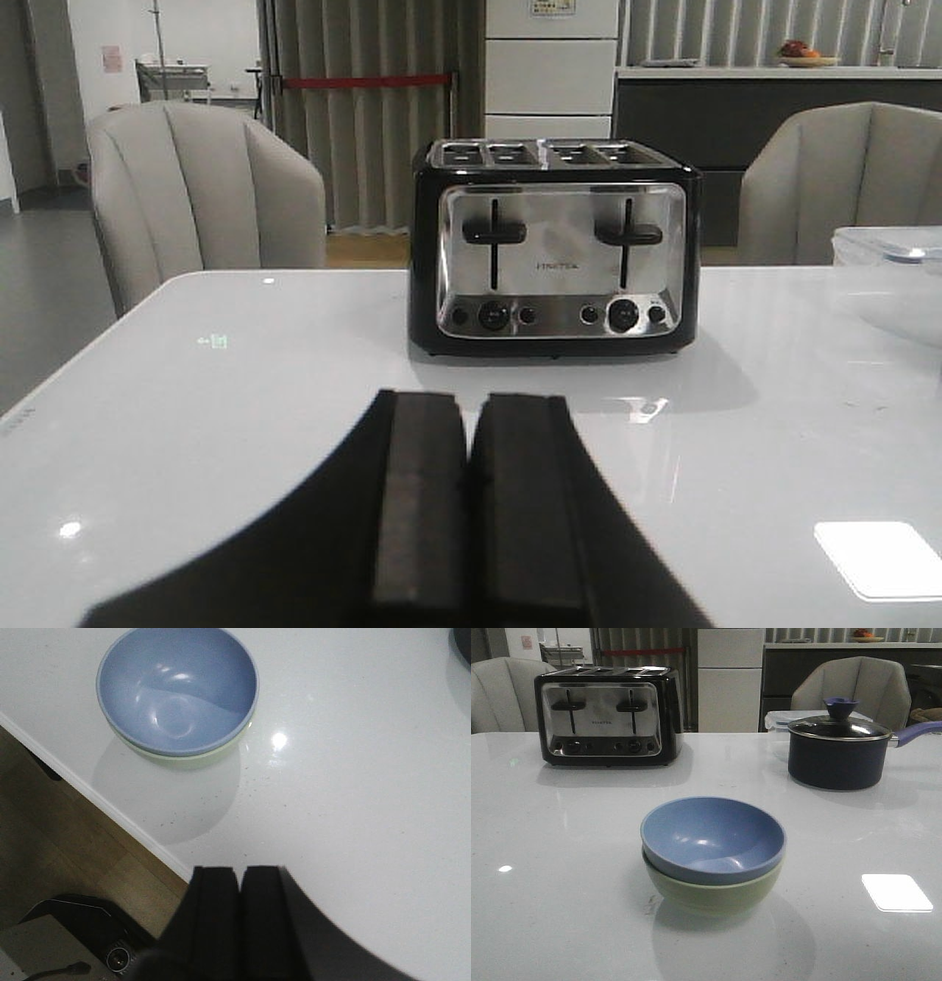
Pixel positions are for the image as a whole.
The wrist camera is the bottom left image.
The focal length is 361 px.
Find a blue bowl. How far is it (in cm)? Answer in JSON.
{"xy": [177, 688], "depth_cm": 36.1}
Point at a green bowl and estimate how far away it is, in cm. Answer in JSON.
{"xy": [184, 760], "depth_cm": 29.3}
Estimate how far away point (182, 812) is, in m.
0.336
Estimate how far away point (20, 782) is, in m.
1.161
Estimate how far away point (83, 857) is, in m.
1.075
